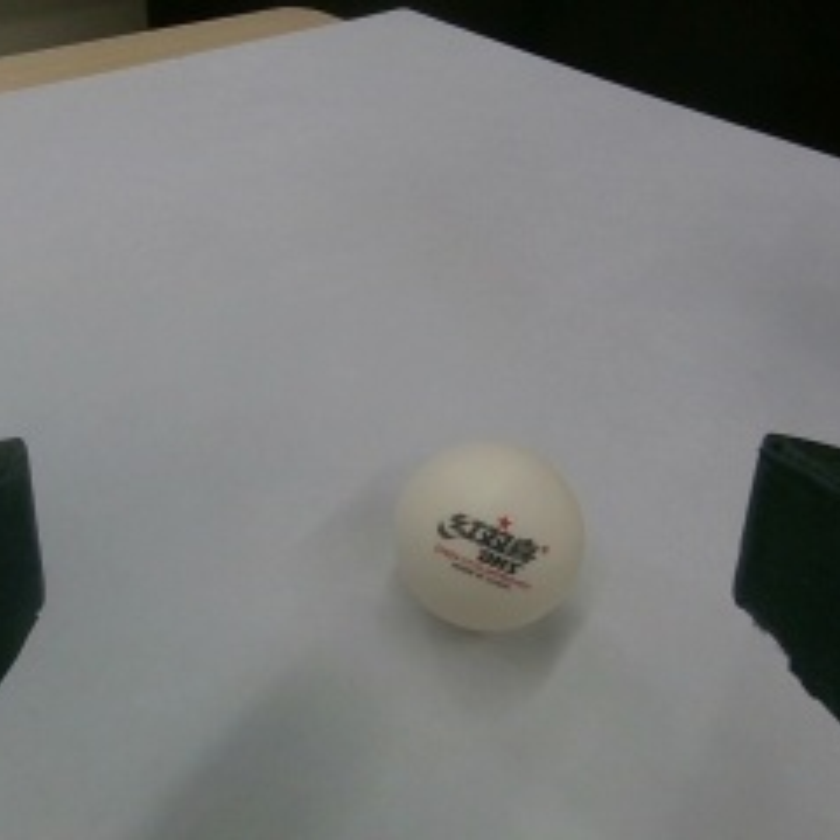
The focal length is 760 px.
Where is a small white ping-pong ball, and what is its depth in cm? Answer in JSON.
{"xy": [488, 523], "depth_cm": 14.4}
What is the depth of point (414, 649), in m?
0.166
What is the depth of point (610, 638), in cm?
17.2
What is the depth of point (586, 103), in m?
0.424
